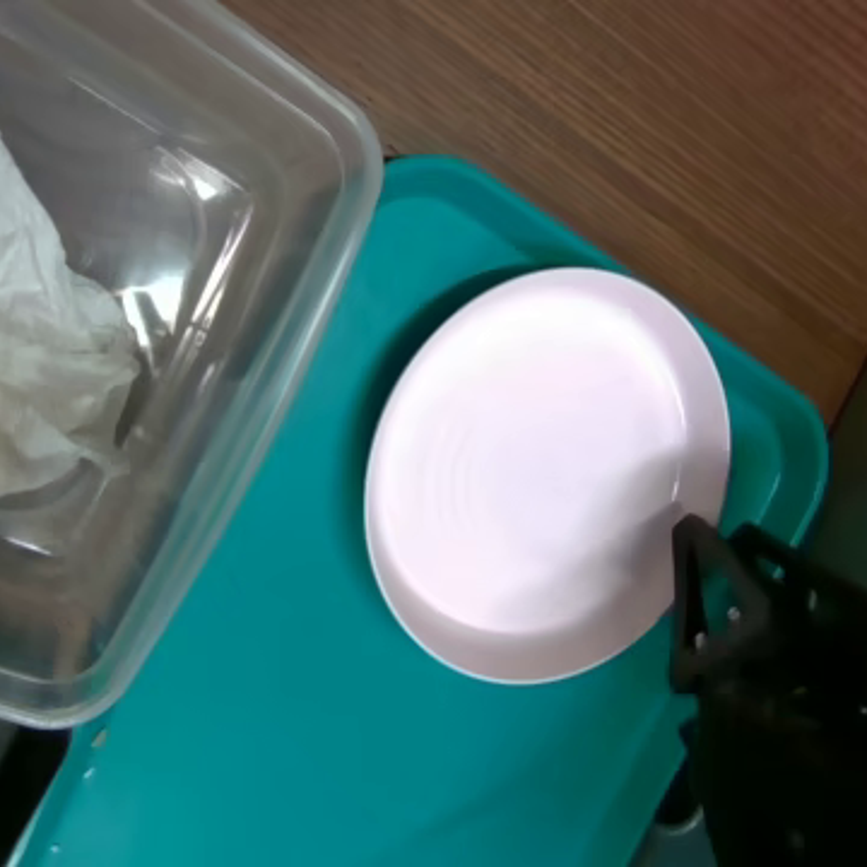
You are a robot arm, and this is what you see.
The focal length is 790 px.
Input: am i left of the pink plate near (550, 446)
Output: yes
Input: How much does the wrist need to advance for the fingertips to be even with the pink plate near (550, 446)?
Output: approximately 24.8cm
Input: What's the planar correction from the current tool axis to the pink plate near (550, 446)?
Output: right by 10.2cm, down by 8.9cm
